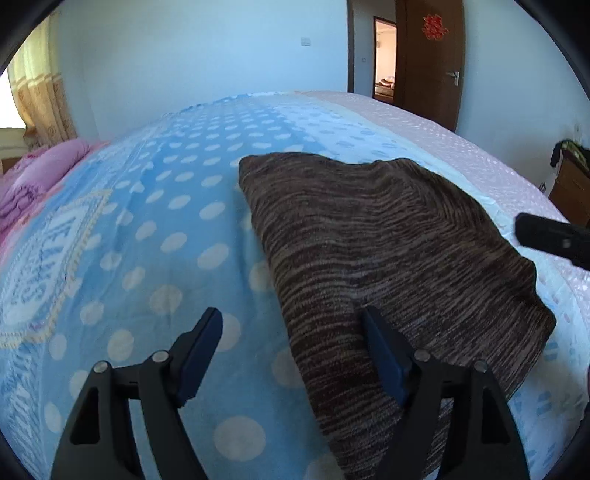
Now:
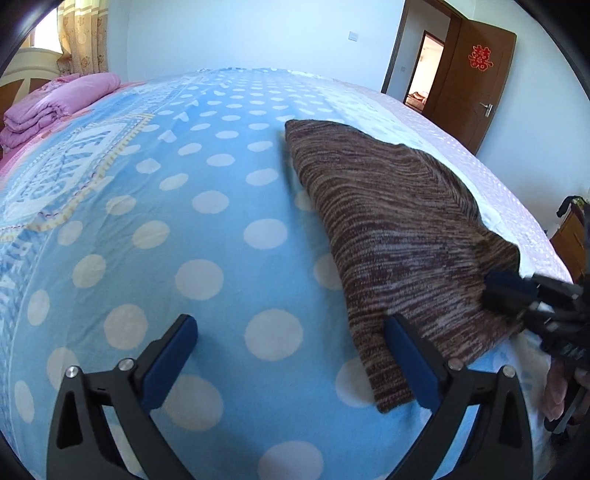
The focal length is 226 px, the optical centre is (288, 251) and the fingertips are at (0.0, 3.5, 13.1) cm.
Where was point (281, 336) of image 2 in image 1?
[246, 439]
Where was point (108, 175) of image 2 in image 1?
[78, 277]
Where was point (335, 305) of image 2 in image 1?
[297, 405]
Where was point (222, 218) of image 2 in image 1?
[178, 317]
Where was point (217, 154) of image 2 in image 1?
[171, 234]
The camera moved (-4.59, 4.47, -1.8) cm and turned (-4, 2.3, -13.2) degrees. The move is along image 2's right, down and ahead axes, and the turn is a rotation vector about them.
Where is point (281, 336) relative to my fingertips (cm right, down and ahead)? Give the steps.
Match in image 1: (246, 439)
Lens distortion: too large to triangulate
Depth by eye ≈ 11.3 cm
Right of the camera ≈ -0.3 cm
Down from the camera ≈ 4.4 cm
From the fingertips = (right, down, depth) − fingertips = (-0.3, 4.4, 11.3) − (0.0, 3.5, 13.1) = (-0.3, 0.9, -1.8) cm
Between the fingers? yes
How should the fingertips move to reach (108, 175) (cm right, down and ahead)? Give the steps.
Match in image 1: (78, 277)
Lens distortion: too large to triangulate
Depth by eye ≈ 18.2 cm
Right of the camera ≈ -20.0 cm
Down from the camera ≈ -8.5 cm
From the fingertips = (right, down, depth) − fingertips = (-20.0, -8.5, 18.2) − (0.0, 3.5, 13.1) = (-20.0, -12.0, 5.1) cm
Between the fingers? no
